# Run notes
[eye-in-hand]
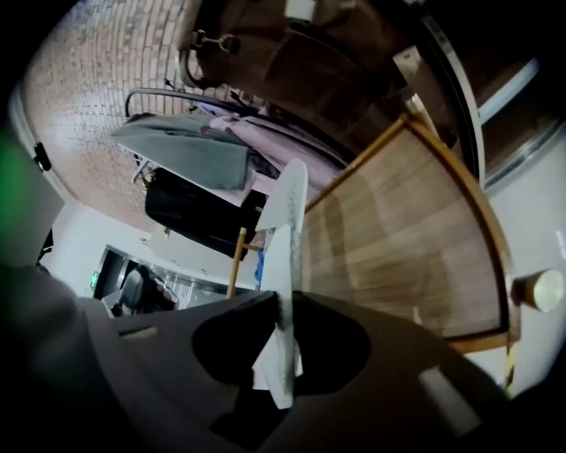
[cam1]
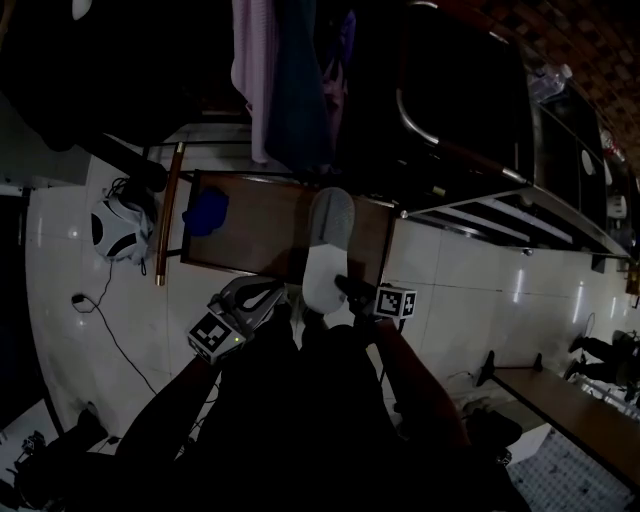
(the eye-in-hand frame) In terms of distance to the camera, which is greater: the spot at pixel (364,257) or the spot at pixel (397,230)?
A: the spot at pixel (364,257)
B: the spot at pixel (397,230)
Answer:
A
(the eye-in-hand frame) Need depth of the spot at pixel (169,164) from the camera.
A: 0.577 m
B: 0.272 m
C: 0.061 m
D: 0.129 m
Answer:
B
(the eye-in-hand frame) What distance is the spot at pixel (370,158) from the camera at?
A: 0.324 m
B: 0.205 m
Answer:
B
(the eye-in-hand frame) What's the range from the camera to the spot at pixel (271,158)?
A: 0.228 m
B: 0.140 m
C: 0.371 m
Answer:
C
